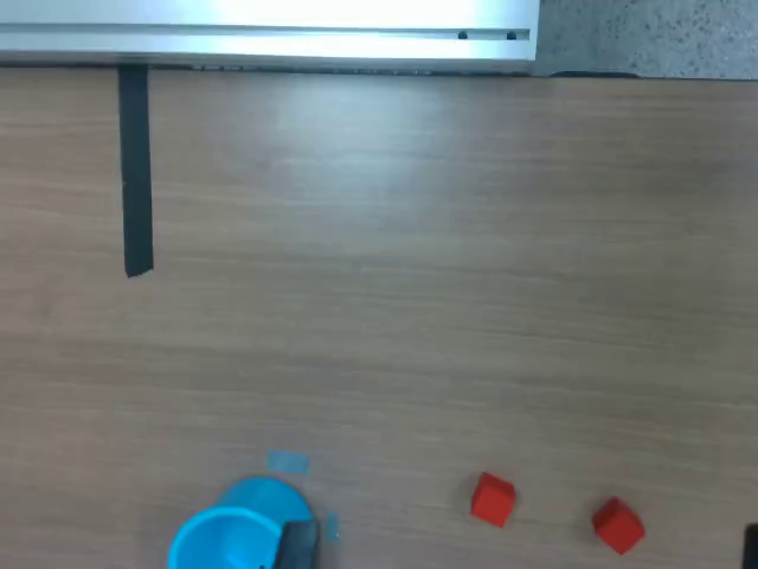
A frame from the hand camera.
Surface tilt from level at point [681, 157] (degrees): 0
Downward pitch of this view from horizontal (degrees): 77
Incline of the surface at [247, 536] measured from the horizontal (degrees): 2
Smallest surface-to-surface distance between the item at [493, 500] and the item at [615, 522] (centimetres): 6.0
